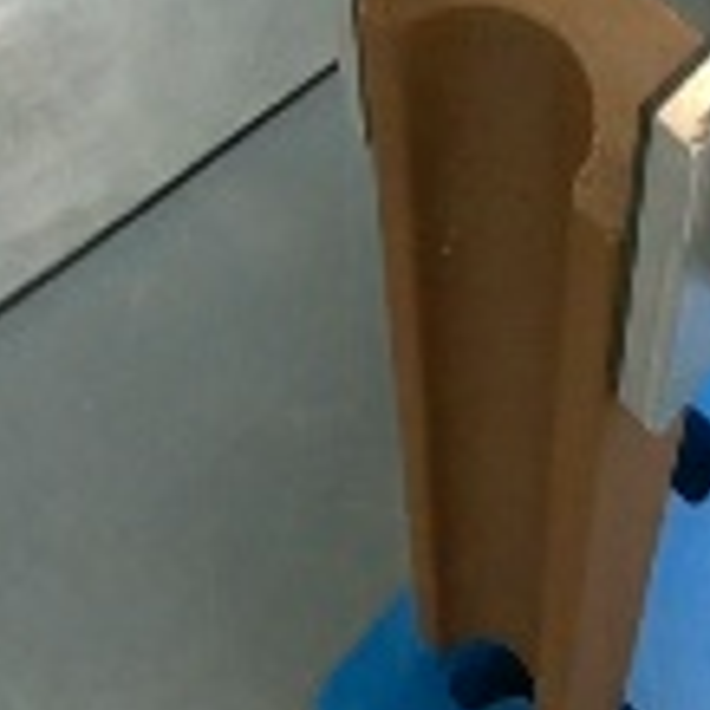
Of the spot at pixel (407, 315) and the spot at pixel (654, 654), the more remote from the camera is the spot at pixel (654, 654).
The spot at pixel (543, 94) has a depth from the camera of 13.9 cm.
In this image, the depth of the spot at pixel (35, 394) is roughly 38.4 cm.
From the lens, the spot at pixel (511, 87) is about 14.3 cm away.
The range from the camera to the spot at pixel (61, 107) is 41.2 cm.
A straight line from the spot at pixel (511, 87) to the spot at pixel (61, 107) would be 30.4 cm long.
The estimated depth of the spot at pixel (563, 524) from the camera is 15.6 cm.
